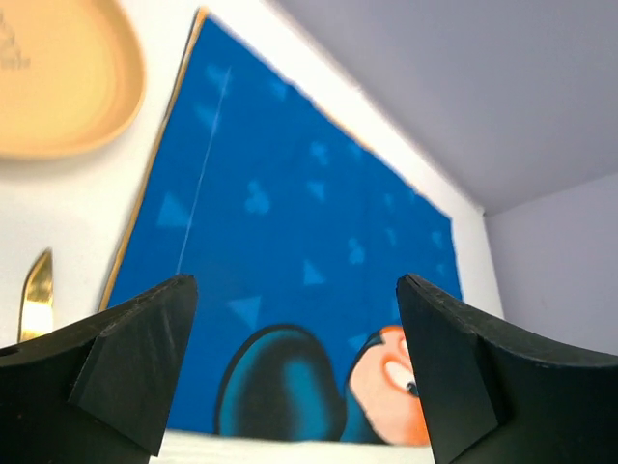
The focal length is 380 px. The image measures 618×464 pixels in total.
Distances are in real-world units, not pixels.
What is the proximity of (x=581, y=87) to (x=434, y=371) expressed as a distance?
2.493ft

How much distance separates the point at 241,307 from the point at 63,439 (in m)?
0.251

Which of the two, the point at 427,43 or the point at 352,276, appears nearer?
the point at 352,276

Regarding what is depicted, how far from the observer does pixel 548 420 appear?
5.8 centimetres

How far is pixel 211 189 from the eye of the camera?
1.115 feet

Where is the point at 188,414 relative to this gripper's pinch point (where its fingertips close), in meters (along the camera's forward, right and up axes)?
(0.109, -0.079, -0.106)

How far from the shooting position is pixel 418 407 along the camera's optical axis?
47.0cm

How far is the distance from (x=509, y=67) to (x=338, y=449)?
24.99 inches

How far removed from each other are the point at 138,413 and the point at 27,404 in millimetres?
43

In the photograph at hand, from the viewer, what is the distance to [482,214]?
97.3 centimetres

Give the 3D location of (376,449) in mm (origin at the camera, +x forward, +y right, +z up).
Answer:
(391, 67, -221)

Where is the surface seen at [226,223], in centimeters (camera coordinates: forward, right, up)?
(33.9, -7.7, 1.2)

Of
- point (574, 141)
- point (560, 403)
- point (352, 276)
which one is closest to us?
point (560, 403)

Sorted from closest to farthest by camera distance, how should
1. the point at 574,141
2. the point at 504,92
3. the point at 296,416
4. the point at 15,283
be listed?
the point at 15,283 < the point at 296,416 < the point at 504,92 < the point at 574,141

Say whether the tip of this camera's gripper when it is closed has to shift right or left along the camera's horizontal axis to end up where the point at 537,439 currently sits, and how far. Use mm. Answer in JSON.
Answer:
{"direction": "right", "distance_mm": 44}

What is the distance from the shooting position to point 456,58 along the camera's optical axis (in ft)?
2.022

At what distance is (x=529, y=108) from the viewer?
0.697 metres

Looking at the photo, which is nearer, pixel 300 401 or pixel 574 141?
pixel 300 401

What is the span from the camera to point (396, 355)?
47.0cm

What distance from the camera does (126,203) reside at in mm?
278

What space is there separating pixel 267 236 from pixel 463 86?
50.0cm

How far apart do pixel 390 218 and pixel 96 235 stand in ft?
1.374

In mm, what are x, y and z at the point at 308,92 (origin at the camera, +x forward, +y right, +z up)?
(529, -5, 204)

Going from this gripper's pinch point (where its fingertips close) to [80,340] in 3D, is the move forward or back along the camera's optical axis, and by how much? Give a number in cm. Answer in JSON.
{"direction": "back", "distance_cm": 6.7}

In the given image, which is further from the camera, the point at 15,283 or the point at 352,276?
the point at 352,276

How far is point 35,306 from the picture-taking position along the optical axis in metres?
0.217

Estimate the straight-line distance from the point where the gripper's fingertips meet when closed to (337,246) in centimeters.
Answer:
30.3
